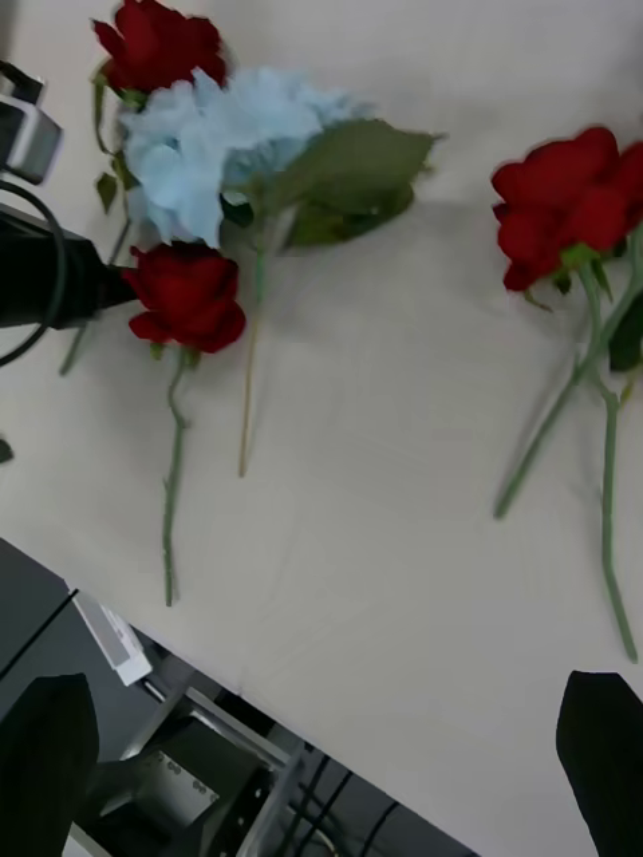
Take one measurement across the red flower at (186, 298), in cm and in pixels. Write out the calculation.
Actual size ≈ 6.8 cm
Edge pixels: (142, 303), (236, 294)
Apparent size = √((236 − 142)² + (303 − 294)²) = 94 px
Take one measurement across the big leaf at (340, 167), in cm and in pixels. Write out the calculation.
Actual size ≈ 10.2 cm
Edge pixels: (268, 197), (425, 133)
Apparent size = √((425 − 268)² + (197 − 133)²) = 170 px
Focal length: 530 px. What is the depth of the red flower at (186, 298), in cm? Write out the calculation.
Depth = focal length × actual size ÷ apparent size = 530 × 6.8 ÷ 94 = 38.3 cm
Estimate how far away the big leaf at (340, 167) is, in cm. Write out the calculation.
Depth = focal length × actual size ÷ apparent size = 530 × 10.2 ÷ 170 = 31.8 cm
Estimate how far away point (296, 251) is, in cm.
38.7
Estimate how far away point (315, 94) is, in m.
0.306
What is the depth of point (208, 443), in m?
0.436
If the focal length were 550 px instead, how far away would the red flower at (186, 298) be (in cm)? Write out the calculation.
Depth = focal length × actual size ÷ apparent size = 550 × 6.8 ÷ 94 = 39.8 cm
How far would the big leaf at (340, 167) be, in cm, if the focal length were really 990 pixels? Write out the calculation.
Depth = focal length × actual size ÷ apparent size = 990 × 10.2 ÷ 170 = 59.4 cm
